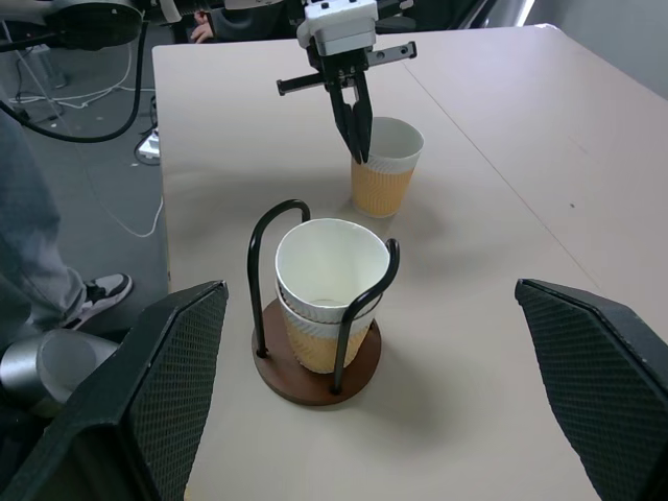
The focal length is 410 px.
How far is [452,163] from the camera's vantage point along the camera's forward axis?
51.6 cm

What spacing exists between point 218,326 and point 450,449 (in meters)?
0.260

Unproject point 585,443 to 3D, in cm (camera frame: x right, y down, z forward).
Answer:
(4.8, 3.6, 7.7)

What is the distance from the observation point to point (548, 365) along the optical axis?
9.0cm

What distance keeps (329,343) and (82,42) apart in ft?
0.963

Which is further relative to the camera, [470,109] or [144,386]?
[470,109]

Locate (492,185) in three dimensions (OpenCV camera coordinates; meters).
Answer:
(0.196, -0.078, 0.494)

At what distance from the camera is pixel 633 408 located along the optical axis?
2.53 inches

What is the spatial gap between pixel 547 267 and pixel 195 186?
38.2cm

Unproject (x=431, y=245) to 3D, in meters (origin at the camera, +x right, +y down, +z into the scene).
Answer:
(0.104, -0.005, 0.421)

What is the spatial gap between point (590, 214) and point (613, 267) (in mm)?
79

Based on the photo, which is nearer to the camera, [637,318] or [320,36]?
[637,318]

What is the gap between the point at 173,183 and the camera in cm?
45.7

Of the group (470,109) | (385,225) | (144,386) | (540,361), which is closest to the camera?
(144,386)

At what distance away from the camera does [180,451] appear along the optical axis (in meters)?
0.072

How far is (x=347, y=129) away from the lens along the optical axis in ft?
1.194

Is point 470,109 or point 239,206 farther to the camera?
point 470,109

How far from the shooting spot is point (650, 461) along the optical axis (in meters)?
0.065

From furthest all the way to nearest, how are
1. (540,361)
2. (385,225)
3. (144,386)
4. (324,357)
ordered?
1. (385,225)
2. (324,357)
3. (540,361)
4. (144,386)

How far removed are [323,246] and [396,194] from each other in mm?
158

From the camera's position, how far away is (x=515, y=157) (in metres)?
0.536

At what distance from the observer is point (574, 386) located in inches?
3.14

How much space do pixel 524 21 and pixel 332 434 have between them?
44.30 inches
